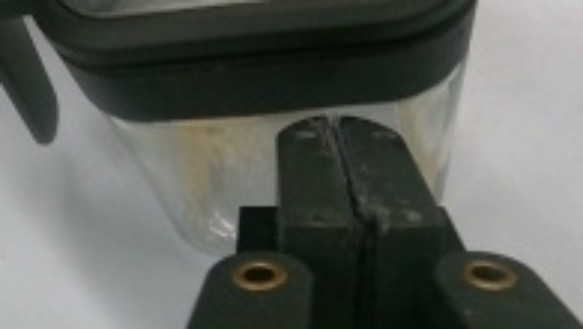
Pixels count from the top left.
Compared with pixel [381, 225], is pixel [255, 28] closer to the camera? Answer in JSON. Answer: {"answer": false}
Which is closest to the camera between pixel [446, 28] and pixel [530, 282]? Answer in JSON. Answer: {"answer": "pixel [530, 282]"}
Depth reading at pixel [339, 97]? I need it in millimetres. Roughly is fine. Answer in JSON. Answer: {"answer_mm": 92}
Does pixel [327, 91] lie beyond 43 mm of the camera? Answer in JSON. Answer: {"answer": true}
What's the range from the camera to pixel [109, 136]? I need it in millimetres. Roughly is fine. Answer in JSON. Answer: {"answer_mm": 197}
